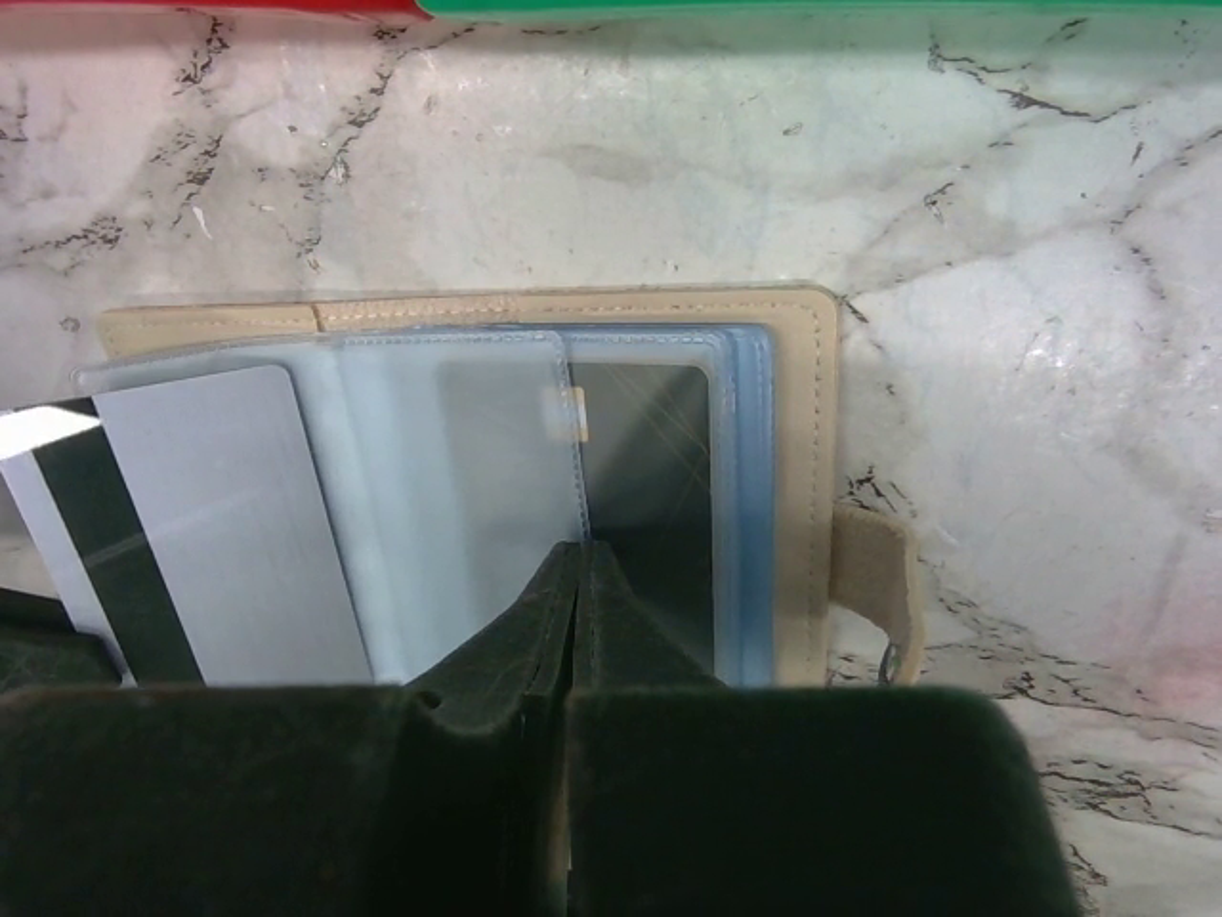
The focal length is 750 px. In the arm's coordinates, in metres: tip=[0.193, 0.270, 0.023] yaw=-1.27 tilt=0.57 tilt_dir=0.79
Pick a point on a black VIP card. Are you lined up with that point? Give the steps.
Black VIP card: at (646, 463)
Spot straight below the gripper: (603, 535)
Offset right in the picture ≈ 0.012 m
Offset up in the picture ≈ 0.021 m
Picture right, in the arm's axes = (cos(yaw), sin(yaw)) = (cos(-1.27), sin(-1.27)) = (0.296, -0.955)
Picture up, in the arm's axes = (-sin(yaw), cos(yaw)) = (0.955, 0.296)
Move = offset right × picture right + offset up × picture up = 0.012 × (0.296, -0.955) + 0.021 × (0.955, 0.296) = (0.024, -0.005) m
Goal = tip + move = (0.193, 0.270) + (0.024, -0.005) = (0.217, 0.265) m
Length of the move = √(0.024² + (-0.005)²) = 0.025 m
Lined up (within 0.02 m)? 0.025 ≥ 0.02, so no
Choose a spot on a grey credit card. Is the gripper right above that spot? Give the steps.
Grey credit card: at (167, 497)
Spot straight below the gripper: (603, 535)
Offset right in the picture ≈ -0.083 m
Offset up in the picture ≈ 0.012 m
Picture right, in the arm's axes = (cos(yaw), sin(yaw)) = (cos(-1.27), sin(-1.27)) = (0.296, -0.955)
Picture up, in the arm's axes = (-sin(yaw), cos(yaw)) = (0.955, 0.296)
Move = offset right × picture right + offset up × picture up = -0.083 × (0.296, -0.955) + 0.012 × (0.955, 0.296) = (-0.013, 0.083) m
Goal = tip + move = (0.193, 0.270) + (-0.013, 0.083) = (0.180, 0.353) m
Length of the move = √((-0.013)² + 0.083²) = 0.084 m
Lined up (within 0.02 m)? 0.084 ≥ 0.02, so no
